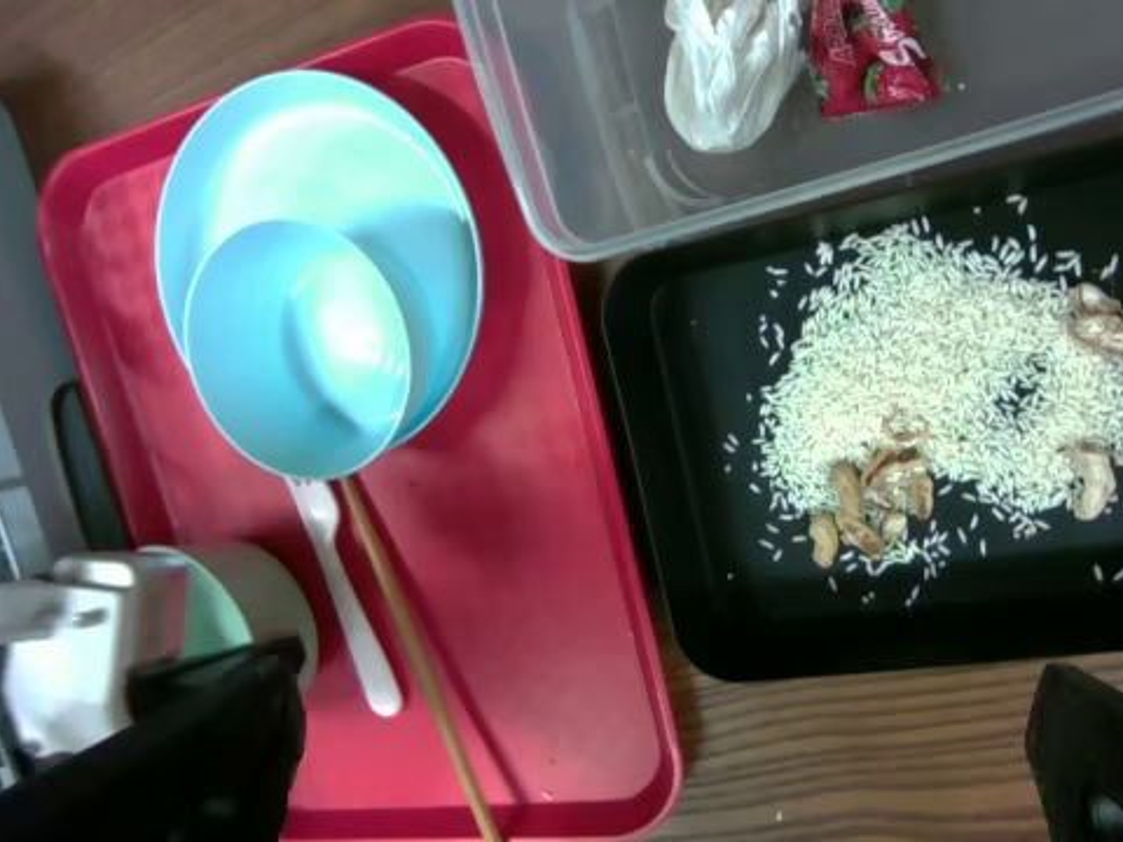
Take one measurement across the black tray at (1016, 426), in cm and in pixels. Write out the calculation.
True size ≈ 19.6 cm
Edges: (993, 172), (1038, 656)
Size in pixels = √((1038 - 993)² + (656 - 172)²) = 486 px
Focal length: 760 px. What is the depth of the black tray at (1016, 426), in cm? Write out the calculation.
Distance from the camera = focal length · true size / size in pixels = 760 · 19.6 / 486 = 30.7 cm
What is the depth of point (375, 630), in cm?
41.5
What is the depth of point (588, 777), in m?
0.40
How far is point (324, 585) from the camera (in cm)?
41.9
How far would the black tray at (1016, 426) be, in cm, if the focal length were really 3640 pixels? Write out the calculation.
Distance from the camera = focal length · true size / size in pixels = 3640 · 19.6 / 486 = 146.8 cm
